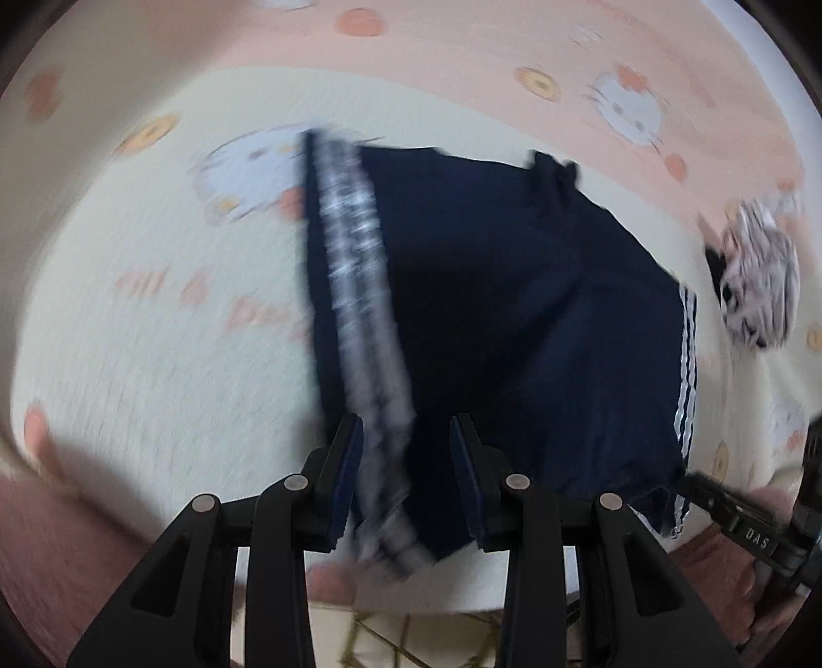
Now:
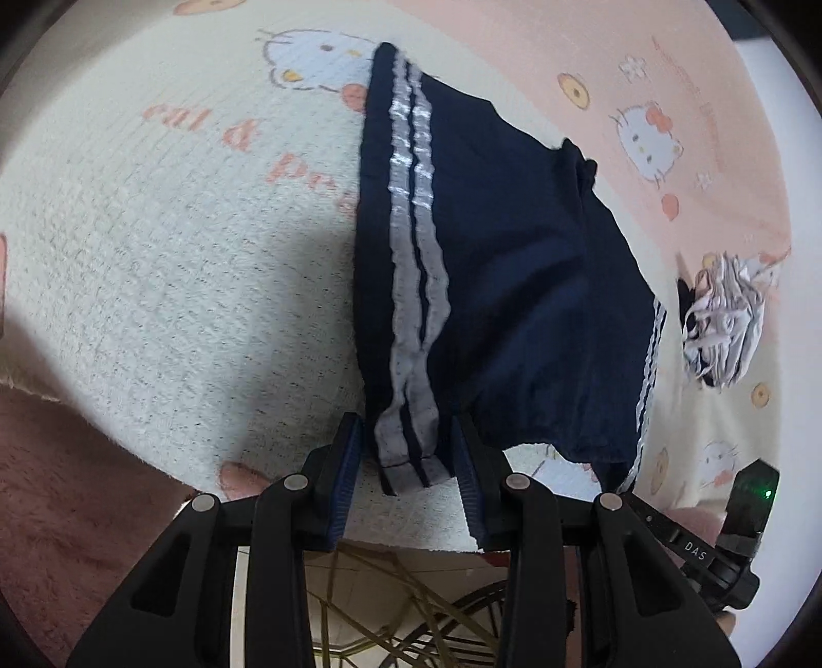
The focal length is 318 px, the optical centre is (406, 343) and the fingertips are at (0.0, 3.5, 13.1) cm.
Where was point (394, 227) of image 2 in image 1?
[343, 351]
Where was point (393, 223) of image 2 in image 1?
[342, 347]
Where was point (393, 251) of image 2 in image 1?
[345, 379]
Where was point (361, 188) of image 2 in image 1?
[314, 311]
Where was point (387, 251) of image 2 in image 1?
[340, 380]
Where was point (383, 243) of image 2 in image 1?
[336, 372]
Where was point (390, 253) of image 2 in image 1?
[342, 383]
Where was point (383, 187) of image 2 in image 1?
[327, 308]
